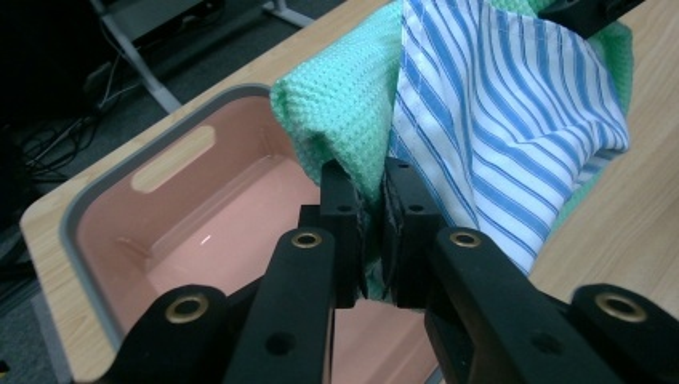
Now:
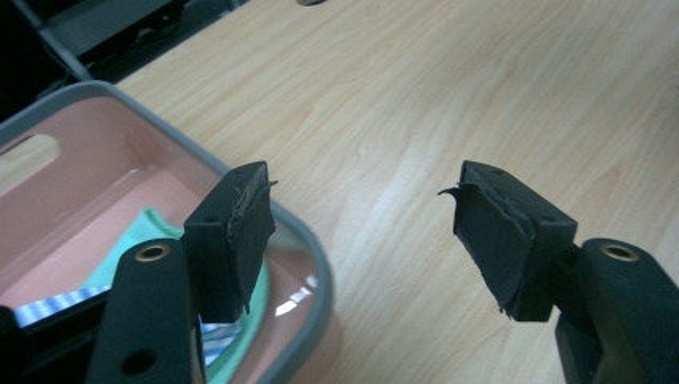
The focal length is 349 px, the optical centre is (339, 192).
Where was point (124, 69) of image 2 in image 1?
[170, 54]
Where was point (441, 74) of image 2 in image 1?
hidden
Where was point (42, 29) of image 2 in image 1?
[104, 15]
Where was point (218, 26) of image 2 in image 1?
[312, 29]
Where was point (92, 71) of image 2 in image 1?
[141, 55]
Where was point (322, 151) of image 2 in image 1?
hidden
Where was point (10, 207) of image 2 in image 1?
[179, 184]
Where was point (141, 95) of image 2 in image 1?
hidden
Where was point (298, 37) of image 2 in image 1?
hidden
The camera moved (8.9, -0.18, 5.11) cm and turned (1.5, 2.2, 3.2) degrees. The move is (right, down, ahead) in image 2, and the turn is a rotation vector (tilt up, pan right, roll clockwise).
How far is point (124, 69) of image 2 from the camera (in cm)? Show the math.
In image 1: (170, 54)
Lens distortion: small
With the camera's turn undone = (170, 54) rotated by (-1.5, -2.2, -3.2) degrees = (148, 72)
Disparity in x = 148 - 124 = 24 px
Pixels from centre = 148 - 339 = -191 px
Depth = (focal length × move right - pixels from centre × move ahead) / disparity = (349 × 8.9 - (-191) × 5.11) / 24 = (3106.1 - (-976.01)) / 24 = 4082.11 / 24 = 170.1 cm
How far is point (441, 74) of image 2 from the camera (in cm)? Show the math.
In image 1: hidden, so can't triangulate
Depth ≈ 33.1 cm
